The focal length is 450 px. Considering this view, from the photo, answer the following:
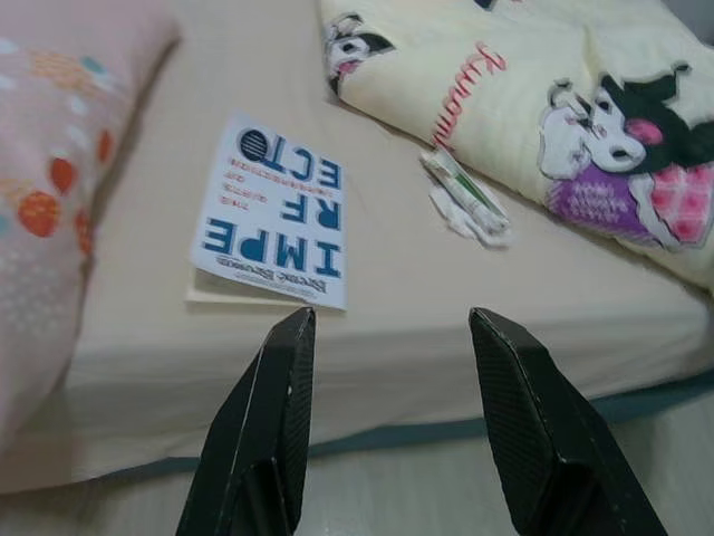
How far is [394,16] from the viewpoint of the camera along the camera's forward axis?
2.346ft

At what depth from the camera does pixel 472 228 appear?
1.729 ft

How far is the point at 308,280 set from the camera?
438 millimetres

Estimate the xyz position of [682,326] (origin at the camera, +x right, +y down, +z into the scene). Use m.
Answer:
(0.360, 0.070, 0.512)

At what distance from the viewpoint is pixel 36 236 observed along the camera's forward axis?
13.92 inches

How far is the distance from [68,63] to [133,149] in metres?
0.111

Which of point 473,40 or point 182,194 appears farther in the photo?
point 473,40

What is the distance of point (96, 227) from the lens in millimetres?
459

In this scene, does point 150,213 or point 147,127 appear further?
point 147,127

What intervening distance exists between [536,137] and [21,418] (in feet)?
1.862

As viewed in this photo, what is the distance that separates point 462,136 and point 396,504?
0.621 metres

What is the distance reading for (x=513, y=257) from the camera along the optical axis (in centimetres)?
51.6

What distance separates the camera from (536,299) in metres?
0.488

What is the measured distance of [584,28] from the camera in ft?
2.103

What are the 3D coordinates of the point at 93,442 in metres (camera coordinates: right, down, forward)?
(-0.295, 0.195, 0.491)

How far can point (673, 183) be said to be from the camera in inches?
18.88

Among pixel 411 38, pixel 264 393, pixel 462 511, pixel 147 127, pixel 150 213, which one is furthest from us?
pixel 462 511

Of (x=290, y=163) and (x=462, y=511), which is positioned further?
(x=462, y=511)

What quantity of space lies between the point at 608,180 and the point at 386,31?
0.388m

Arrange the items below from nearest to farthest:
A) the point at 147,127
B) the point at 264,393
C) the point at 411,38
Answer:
the point at 264,393 → the point at 147,127 → the point at 411,38

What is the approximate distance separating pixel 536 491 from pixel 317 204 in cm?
44.5

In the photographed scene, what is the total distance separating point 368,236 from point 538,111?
10.03 inches

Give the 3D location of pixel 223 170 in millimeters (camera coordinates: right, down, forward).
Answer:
(-142, -96, 461)
